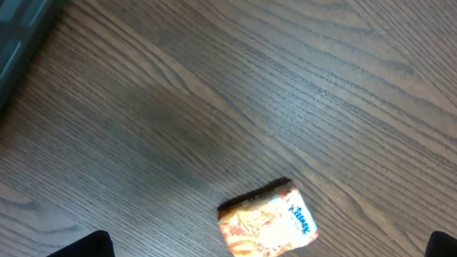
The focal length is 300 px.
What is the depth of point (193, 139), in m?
0.250
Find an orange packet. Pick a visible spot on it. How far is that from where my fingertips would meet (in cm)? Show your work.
Where the fingertips would meet: at (261, 248), depth ≈ 9.5 cm
Orange packet: at (267, 227), depth ≈ 24.7 cm
Forward = object depth - fingertip depth = 24.7 - 9.5 = 15.2 cm
Right of the fingertips ≈ 0.4 cm
Down from the fingertips ≈ 3.6 cm
Total distance = √(forward² + right² + down²) = √(15.2² + 0.4² + 3.6²) = 15.6 cm
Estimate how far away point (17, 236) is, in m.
0.244
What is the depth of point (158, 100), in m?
0.240
